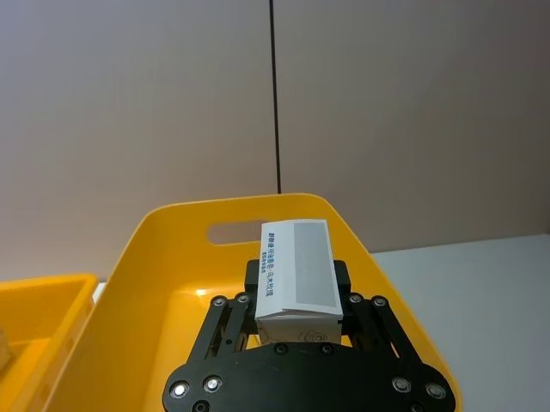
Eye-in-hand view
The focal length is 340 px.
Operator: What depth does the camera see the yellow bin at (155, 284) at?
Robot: 367 millimetres.
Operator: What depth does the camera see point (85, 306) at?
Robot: 310 millimetres.
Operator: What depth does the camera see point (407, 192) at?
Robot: 463 millimetres.
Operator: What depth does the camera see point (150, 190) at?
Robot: 416 millimetres.
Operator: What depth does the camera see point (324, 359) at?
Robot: 114 millimetres.
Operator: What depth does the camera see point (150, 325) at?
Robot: 332 millimetres.
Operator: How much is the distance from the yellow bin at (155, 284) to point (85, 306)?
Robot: 73 millimetres.
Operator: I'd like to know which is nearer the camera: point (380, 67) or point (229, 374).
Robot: Point (229, 374).
